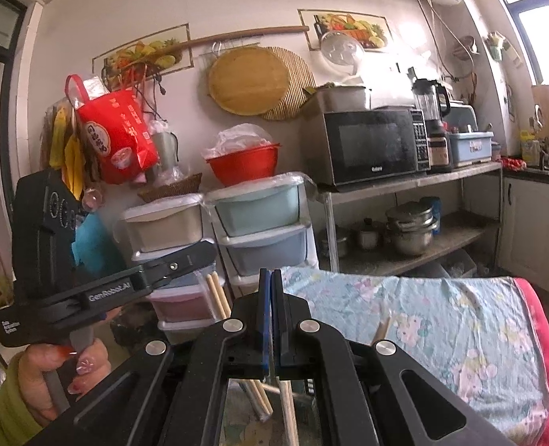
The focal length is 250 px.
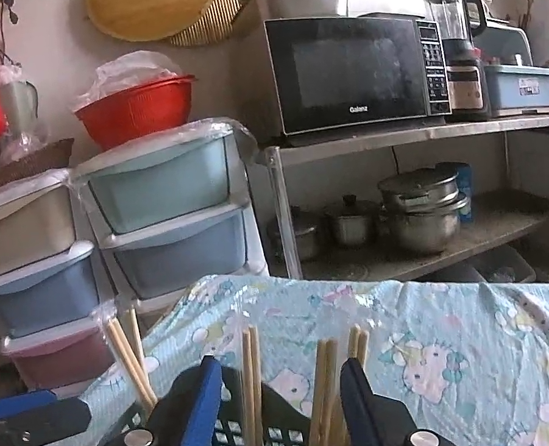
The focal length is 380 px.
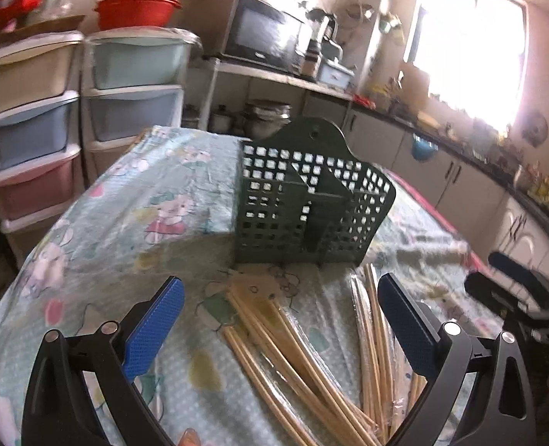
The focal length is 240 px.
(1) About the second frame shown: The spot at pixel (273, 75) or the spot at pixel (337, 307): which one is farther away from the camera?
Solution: the spot at pixel (273, 75)
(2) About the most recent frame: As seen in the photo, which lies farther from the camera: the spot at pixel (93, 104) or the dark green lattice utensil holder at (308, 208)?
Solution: the spot at pixel (93, 104)
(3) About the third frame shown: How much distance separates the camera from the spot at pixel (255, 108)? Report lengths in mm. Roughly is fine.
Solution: 960 millimetres
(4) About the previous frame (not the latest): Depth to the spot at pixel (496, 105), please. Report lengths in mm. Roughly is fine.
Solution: 964 millimetres
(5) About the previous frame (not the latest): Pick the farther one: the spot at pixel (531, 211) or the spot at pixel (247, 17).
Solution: the spot at pixel (531, 211)
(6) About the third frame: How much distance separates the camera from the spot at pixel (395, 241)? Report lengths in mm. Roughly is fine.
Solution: 367 millimetres
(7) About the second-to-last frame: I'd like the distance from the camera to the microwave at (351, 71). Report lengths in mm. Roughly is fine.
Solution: 767 millimetres
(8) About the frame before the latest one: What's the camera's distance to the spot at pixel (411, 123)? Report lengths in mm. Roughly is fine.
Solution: 840 millimetres
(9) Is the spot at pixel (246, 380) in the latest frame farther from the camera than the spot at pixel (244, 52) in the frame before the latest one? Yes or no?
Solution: no
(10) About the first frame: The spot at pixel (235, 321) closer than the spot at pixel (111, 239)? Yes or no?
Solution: yes
